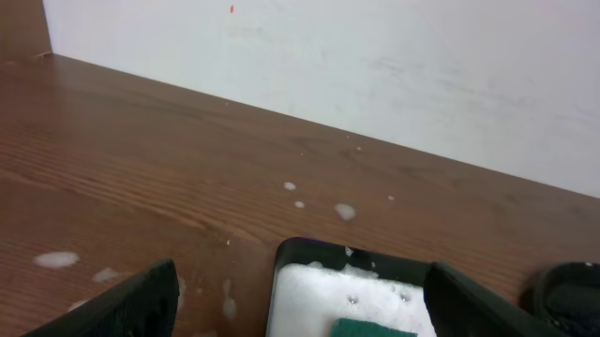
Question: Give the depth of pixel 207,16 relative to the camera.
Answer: 20.4 in

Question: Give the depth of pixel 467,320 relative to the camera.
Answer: 2.9 in

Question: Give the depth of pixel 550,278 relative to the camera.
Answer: 13.7 in

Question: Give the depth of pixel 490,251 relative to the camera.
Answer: 15.6 in

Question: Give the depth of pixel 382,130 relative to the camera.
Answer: 23.6 in

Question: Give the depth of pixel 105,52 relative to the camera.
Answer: 22.3 in

